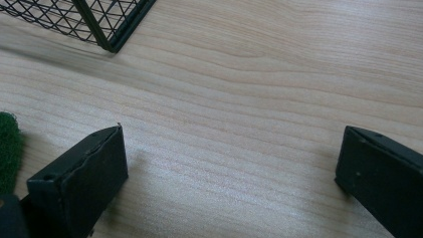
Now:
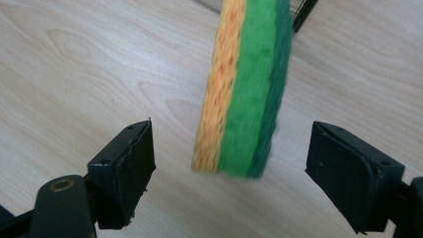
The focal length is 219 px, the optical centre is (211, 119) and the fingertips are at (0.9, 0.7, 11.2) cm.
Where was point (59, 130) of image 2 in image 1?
out of view
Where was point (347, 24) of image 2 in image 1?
[188, 31]
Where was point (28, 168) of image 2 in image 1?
out of view
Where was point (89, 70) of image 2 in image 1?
out of view
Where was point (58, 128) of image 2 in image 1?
out of view
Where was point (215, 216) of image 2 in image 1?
out of view
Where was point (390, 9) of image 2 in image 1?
[240, 7]
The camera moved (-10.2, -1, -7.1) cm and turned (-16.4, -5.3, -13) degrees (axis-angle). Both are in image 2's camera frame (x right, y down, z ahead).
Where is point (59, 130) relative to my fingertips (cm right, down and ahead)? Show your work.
Match in image 1: out of view, so can't triangulate
Depth ~ 17.4 cm
Right of the camera = (x - centre x) * depth / focal length = (59 - 211) * 17.4 / 219 = -12.1 cm
Down from the camera = (y - centre y) * depth / focal length = (130 - 119) * 17.4 / 219 = 0.9 cm
From the fingertips = (right, down, depth) - fingertips = (-12.1, 0.9, 17.4) - (0.9, 0.7, 11.2) = (-13.0, 0.2, 6.2) cm
Between the fingers? no
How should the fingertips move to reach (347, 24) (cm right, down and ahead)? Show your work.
Match in image 1: (188, 31)
Lens distortion: small
With the camera's turn undone = (188, 31) rotated by (16.4, 5.3, 13) degrees = (238, -54)
Parallax in x = 238 - 347 = -109 px
Pixels from centre = 238 - 211 = 27 px
Depth = (focal length * move right - pixels from centre * move ahead) / parallax = (219 * (-10.2) - 27 * (-7.1)) / (-109) = (-2233.8 - (-191.7)) / (-109) = -2042.1 / (-109) = 18.7 cm
Right of the camera = (x - centre x) * depth / focal length = (347 - 211) * 18.7 / 219 = 11.6 cm
Down from the camera = (y - centre y) * depth / focal length = (24 - 119) * 18.7 / 219 = -8.1 cm
From the fingertips = (right, down, depth) - fingertips = (11.6, -8.1, 18.7) - (0.9, 0.7, 11.2) = (10.7, -8.8, 7.5) cm
Between the fingers? no
